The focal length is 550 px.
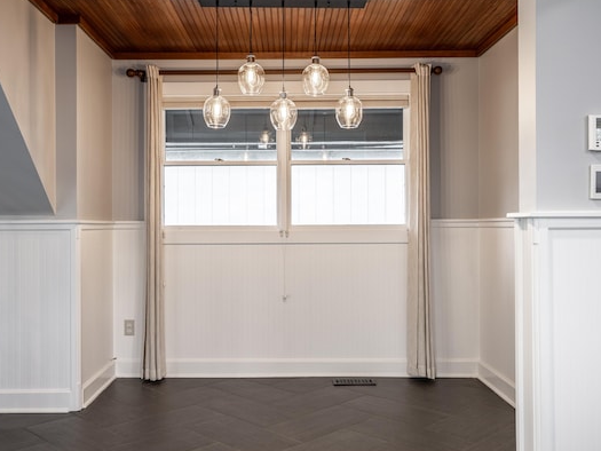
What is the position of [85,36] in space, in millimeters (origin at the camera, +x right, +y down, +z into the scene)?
(-1538, -1354, 3853)

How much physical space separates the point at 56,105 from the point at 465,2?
2.79 metres

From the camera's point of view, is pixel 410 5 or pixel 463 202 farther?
pixel 463 202

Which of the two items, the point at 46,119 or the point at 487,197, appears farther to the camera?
the point at 487,197

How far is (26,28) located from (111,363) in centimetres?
257

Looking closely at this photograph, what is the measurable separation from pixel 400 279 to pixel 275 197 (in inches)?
48.8

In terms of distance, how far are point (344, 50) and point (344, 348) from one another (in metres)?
2.46

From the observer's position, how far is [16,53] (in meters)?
3.10

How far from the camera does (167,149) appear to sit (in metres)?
4.59

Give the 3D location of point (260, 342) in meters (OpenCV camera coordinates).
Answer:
(-0.33, 0.97, 4.49)

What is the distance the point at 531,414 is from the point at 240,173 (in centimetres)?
299

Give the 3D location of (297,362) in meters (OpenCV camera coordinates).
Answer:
(-0.03, 1.12, 4.48)

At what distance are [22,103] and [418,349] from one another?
3.32 metres

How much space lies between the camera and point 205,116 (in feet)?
10.3

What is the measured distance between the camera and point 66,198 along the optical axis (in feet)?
11.9

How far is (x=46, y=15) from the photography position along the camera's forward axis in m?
3.51

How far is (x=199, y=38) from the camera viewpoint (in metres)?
4.21

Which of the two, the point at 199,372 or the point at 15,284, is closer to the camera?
the point at 15,284

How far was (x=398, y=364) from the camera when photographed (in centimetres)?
449

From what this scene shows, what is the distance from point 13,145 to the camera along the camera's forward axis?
3.20 metres

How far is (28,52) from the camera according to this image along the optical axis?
325 centimetres
